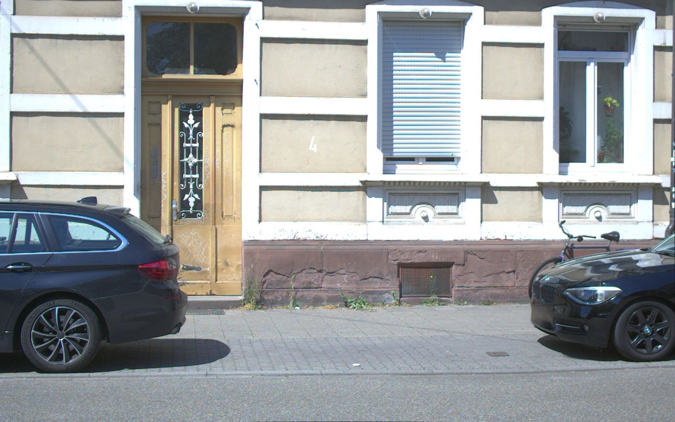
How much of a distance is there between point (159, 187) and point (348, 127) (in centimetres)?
256

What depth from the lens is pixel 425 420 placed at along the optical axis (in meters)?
8.21

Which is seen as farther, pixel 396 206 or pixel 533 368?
pixel 396 206

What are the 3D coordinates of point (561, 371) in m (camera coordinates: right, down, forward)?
(2.05, 1.48, 10.92)

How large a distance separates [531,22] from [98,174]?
5.94m

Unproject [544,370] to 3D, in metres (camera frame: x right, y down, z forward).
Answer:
(1.91, 1.49, 10.98)

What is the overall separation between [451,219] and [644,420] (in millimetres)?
7646

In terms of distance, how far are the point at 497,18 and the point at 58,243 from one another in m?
7.38

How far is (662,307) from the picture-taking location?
11.1 m

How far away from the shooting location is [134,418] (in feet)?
26.8

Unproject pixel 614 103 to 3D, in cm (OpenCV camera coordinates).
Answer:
(383, -141, 1653)

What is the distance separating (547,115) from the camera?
15.8 meters

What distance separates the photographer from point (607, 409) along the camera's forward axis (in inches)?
340

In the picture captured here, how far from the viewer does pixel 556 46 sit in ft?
52.0

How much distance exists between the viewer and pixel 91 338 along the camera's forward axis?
10.4 m

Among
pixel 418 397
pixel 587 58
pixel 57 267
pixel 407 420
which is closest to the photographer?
pixel 407 420

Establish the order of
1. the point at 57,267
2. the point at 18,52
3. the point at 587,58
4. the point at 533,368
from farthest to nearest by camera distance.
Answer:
the point at 587,58
the point at 18,52
the point at 533,368
the point at 57,267

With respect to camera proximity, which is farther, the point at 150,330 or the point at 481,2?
the point at 481,2

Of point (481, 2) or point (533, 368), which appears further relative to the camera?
point (481, 2)

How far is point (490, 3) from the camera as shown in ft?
51.7

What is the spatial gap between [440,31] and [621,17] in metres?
2.41

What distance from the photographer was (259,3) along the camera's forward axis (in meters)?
15.4

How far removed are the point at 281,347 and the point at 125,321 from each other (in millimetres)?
2207
